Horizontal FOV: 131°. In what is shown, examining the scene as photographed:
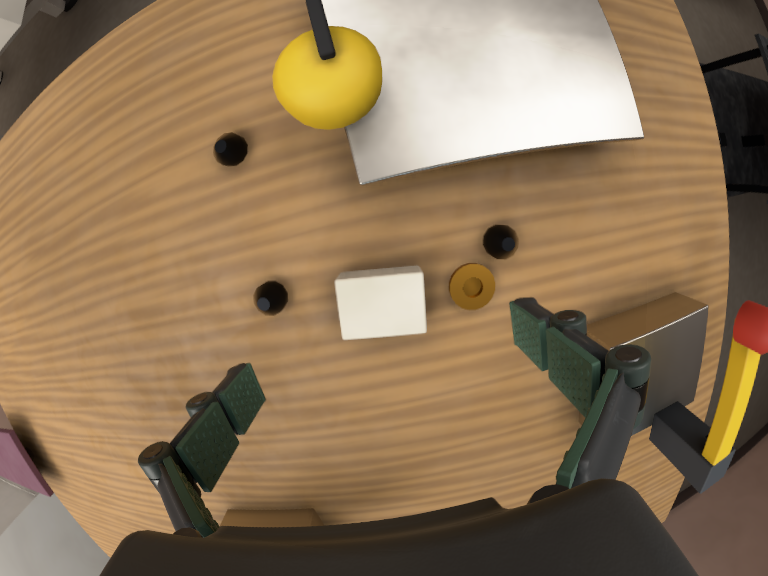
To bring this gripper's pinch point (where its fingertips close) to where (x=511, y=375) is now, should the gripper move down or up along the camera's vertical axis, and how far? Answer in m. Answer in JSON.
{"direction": "down", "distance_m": 0.041}

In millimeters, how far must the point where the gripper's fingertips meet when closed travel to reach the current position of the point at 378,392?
120

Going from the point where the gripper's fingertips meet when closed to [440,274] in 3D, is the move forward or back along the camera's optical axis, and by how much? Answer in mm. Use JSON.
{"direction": "forward", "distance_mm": 82}

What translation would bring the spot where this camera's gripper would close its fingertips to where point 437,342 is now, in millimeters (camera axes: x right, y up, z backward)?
(44, -9, -96)

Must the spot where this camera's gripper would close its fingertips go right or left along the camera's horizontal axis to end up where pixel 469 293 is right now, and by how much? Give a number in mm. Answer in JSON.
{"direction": "right", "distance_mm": 68}

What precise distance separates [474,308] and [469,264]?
1.36 inches

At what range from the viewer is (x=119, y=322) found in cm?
26.2

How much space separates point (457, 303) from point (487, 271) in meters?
0.033

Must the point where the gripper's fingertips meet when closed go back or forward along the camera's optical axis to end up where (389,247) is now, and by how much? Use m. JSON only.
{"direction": "forward", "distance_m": 0.078}

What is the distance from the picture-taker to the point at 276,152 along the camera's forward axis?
227 mm

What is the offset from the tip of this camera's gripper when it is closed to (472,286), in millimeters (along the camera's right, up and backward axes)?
(70, 36, -85)

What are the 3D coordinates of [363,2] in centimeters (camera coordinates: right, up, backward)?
(-1.3, 18.8, -16.4)

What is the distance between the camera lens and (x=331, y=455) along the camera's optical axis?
0.957ft

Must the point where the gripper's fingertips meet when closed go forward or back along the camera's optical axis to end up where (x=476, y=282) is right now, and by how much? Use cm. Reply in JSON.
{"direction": "forward", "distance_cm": 8.4}

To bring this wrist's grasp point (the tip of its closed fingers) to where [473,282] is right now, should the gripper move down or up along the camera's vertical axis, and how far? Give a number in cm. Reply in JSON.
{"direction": "up", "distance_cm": 3.9}

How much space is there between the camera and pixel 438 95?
0.181 m

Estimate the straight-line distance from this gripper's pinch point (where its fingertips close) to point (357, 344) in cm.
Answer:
9.9

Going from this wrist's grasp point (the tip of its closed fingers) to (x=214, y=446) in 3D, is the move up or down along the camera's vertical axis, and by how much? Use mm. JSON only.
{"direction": "down", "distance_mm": 31}

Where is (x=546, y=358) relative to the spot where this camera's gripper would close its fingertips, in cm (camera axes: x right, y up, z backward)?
(7.2, 0.4, 3.6)

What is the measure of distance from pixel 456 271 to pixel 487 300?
0.111 ft
